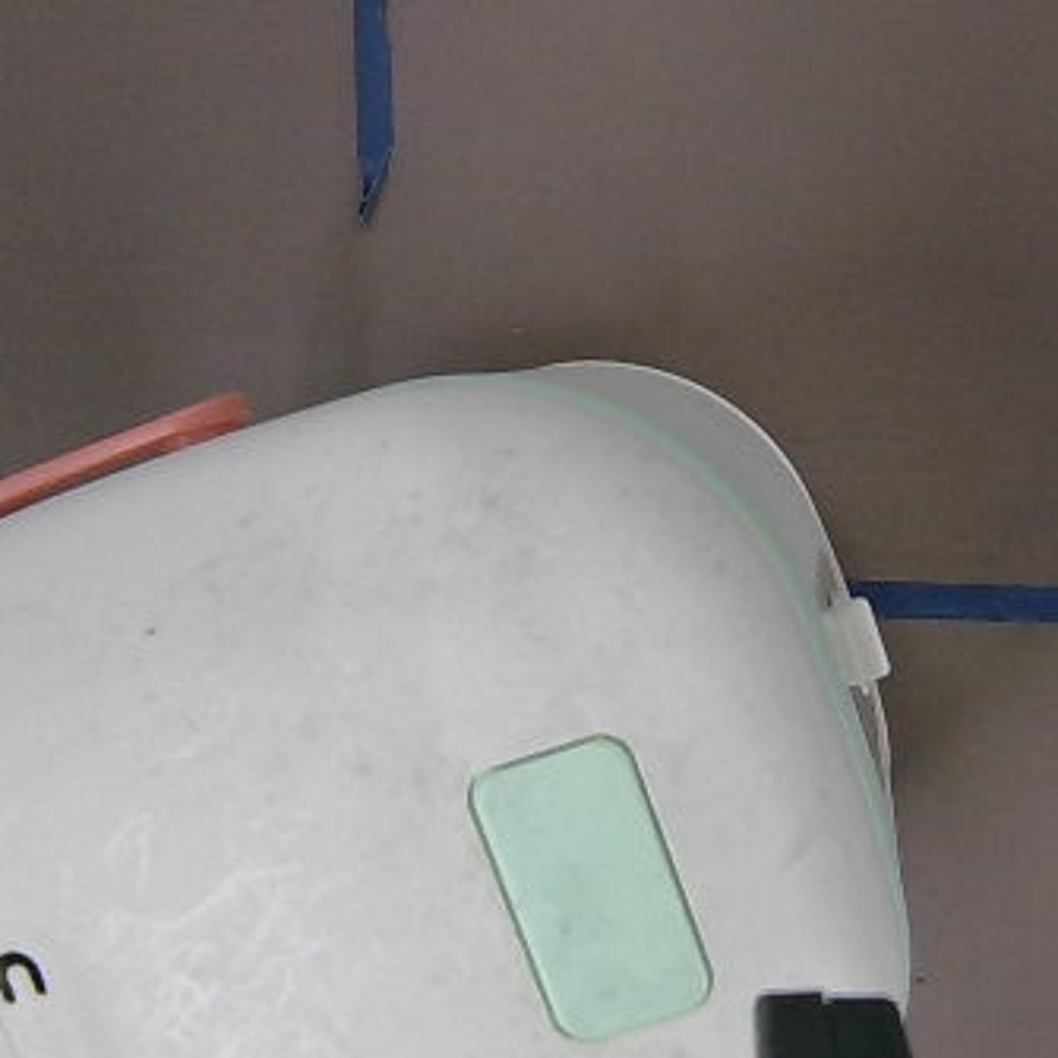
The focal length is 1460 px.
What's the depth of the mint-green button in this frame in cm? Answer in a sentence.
The camera is separated from the mint-green button by 21.7 centimeters.
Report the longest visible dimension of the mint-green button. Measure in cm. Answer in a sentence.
The longest measurement of the mint-green button is around 4.4 centimeters.
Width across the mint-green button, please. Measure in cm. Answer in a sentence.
The breadth of the mint-green button is about 2.6 centimeters.
